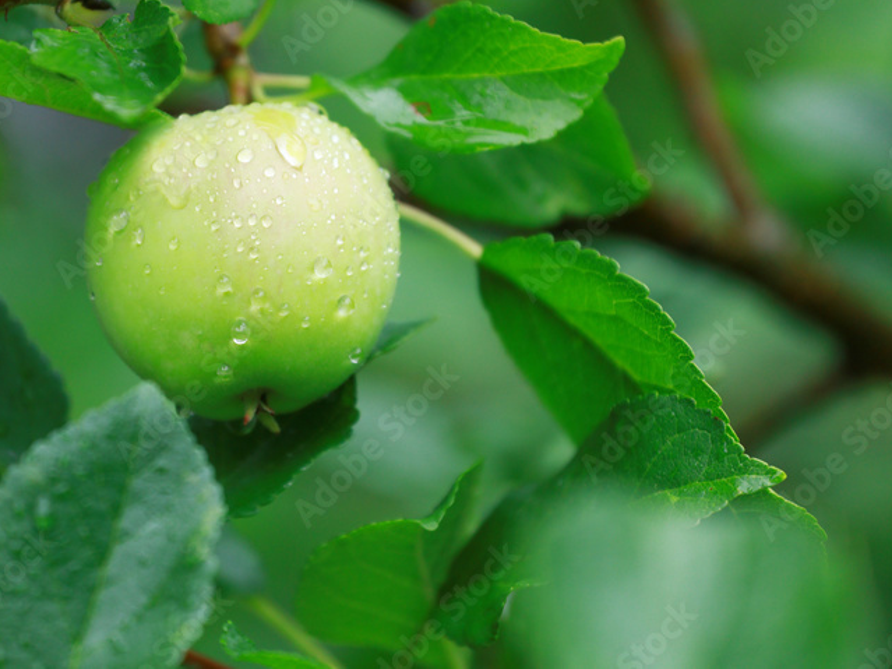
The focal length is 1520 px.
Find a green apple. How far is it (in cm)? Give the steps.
Position in the image: (243, 257)
Edge pixels: (117, 349), (372, 159)
Size in the image = √((372 - 117)² + (349 - 159)²) = 318 px
Physical size ≈ 5.5 cm
Depth = focal length · physical size / size in the image = 1520 · 5.5 / 318 = 26.3 cm
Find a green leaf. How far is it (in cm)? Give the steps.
Position in the image: (613, 467)
Edge pixels: (437, 598), (727, 428)
Size in the image = √((727 - 437)² + (598 - 428)²) = 336 px
Physical size ≈ 5.9 cm
Depth = focal length · physical size / size in the image = 1520 · 5.9 / 336 = 26.7 cm
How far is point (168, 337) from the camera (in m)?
0.26
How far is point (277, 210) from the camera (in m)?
0.26
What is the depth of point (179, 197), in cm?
26.1
